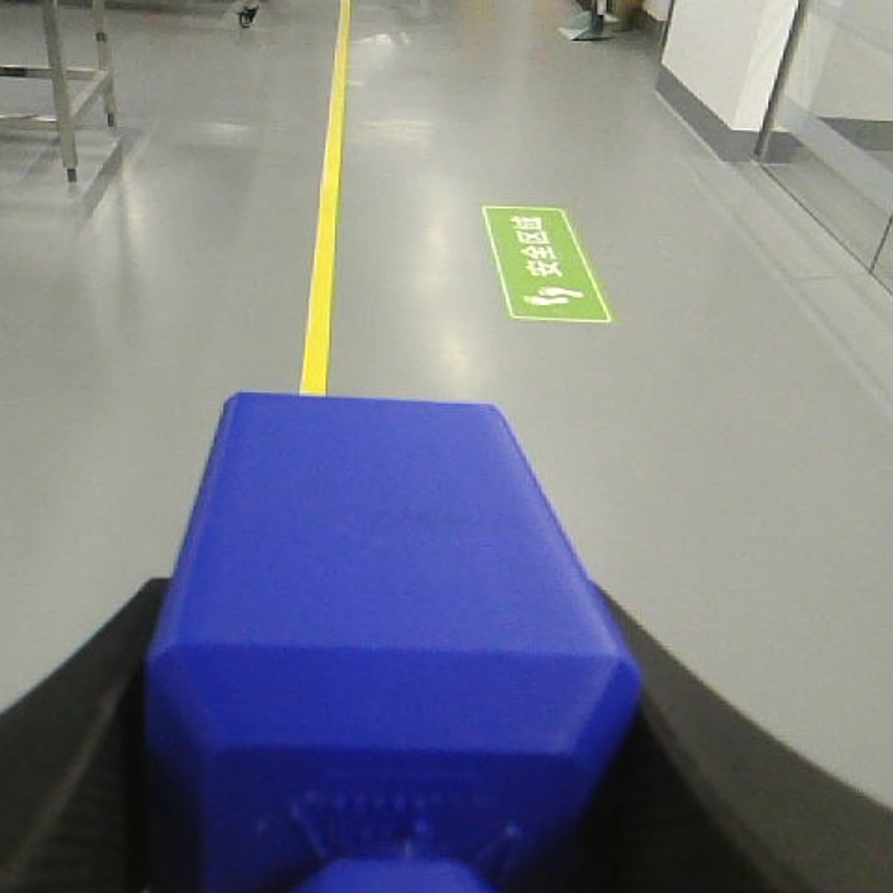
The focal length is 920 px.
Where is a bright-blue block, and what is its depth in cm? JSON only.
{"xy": [376, 505], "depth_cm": 11.4}
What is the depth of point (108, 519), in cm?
162.9
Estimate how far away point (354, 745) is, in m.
0.083
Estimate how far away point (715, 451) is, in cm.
192.1
